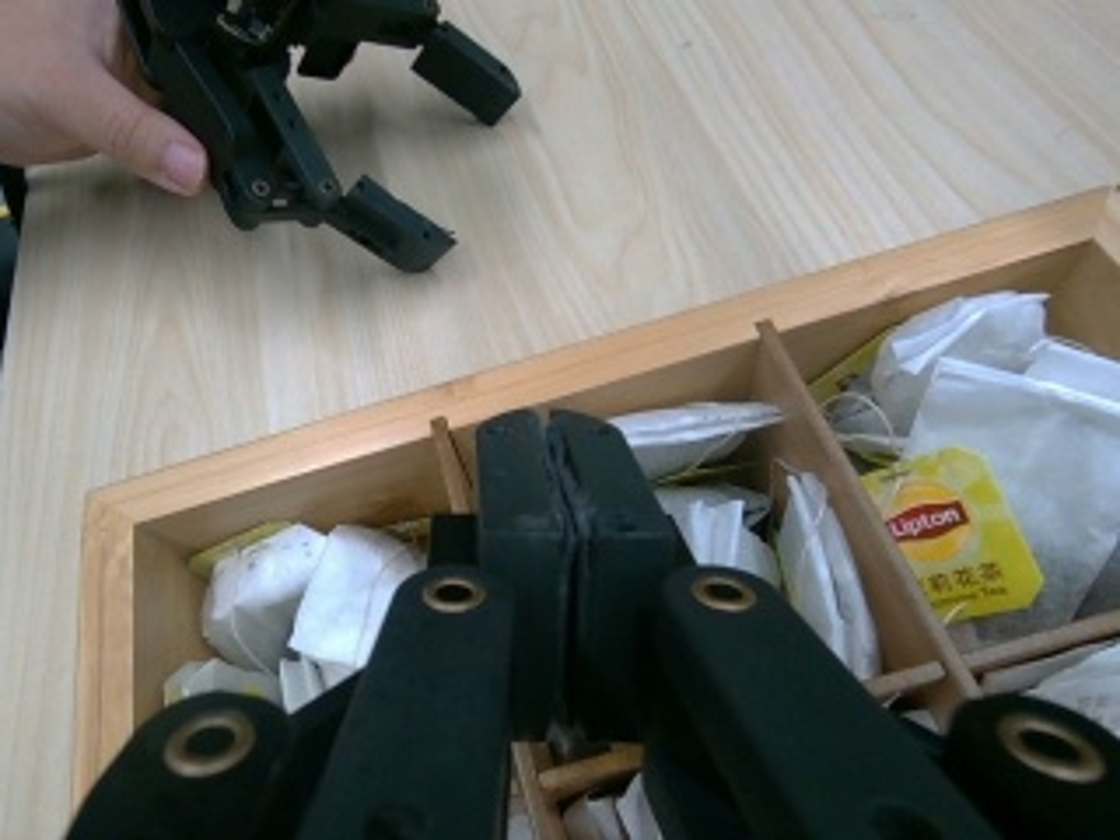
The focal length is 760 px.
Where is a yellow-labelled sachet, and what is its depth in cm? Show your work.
Location: (936, 495)
Endpoints: (919, 461), (994, 611)
Span in the image = √((994 − 919)² + (611 − 461)²) = 168 px
True span ≈ 3.0 cm
Depth = focal length × true span ÷ span in the image = 760 × 3.0 ÷ 168 = 13.6 cm
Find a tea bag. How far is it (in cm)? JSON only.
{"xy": [1079, 449], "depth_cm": 13.6}
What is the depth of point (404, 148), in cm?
31.7
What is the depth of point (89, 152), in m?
0.280
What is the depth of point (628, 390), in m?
0.159
